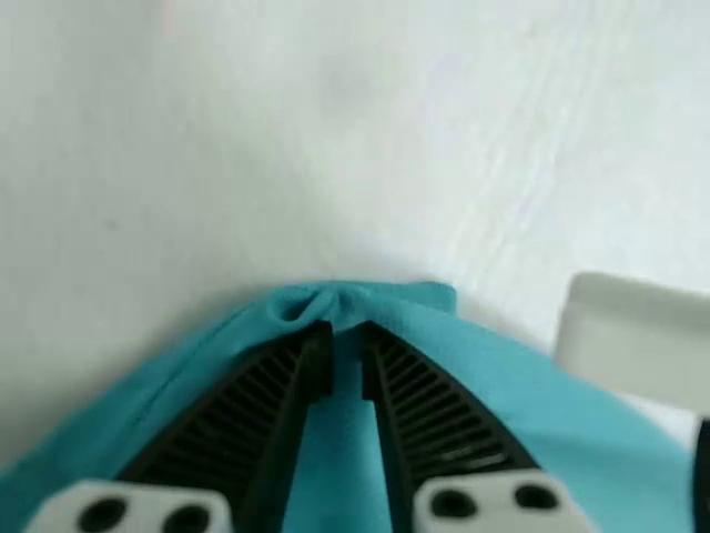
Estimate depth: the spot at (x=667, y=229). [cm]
14.1 centimeters.
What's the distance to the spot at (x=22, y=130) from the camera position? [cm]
13.1 centimeters or so.
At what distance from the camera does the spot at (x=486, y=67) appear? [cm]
Somewhere near 13.8 centimeters.
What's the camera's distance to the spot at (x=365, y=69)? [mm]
The spot at (x=365, y=69) sits about 136 millimeters away.
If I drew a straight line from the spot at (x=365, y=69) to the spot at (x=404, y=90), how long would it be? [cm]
Close to 1.2 centimeters.
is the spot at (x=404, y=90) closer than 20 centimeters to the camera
yes
